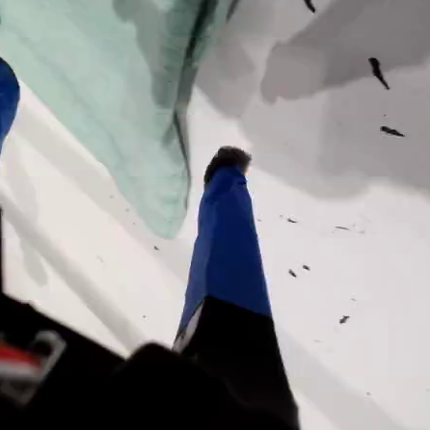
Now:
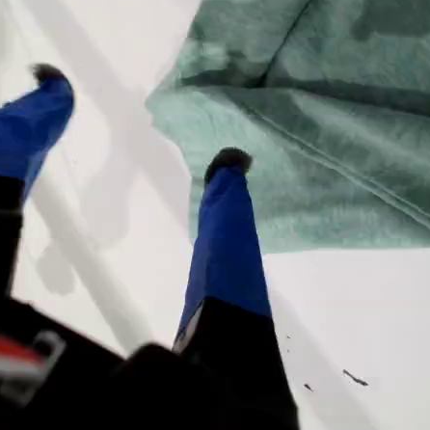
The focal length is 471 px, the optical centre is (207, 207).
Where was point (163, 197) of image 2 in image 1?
[39, 148]
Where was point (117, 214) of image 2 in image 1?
[37, 189]
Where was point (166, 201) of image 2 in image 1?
[42, 151]
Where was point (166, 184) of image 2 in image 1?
[34, 135]
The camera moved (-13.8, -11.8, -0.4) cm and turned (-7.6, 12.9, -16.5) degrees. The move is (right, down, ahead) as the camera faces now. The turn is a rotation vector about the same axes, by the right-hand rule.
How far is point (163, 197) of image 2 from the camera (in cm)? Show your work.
Same point in image 1: (39, 148)
Lens distortion: small
Corrected for the turn = (39, 148) rotated by (7.6, -12.9, 16.5) degrees = (-62, 4)
Disparity in x = -62 - 163 = -225 px
Pixels from centre = -62 - 207 = -269 px
Depth = (focal length × move right - pixels from centre × move ahead) / disparity = (471 × (-13.8) - (-269) × (-0.4)) / (-225) = (-6499.8 - 107.6) / (-225) = -6607.4 / (-225) = 29.4 cm
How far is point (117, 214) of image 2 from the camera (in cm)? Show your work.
Same point in image 1: (37, 189)
Lens distortion: small
Corrected for the turn = (37, 189) rotated by (7.6, -12.9, 16.5) degrees = (-76, 49)
Disparity in x = -76 - 117 = -193 px
Pixels from centre = -76 - 207 = -283 px
Depth = (focal length × move right - pixels from centre × move ahead) / disparity = (471 × (-13.8) - (-283) × (-0.4)) / (-193) = (-6499.8 - 113.2) / (-193) = -6613 / (-193) = 34.3 cm
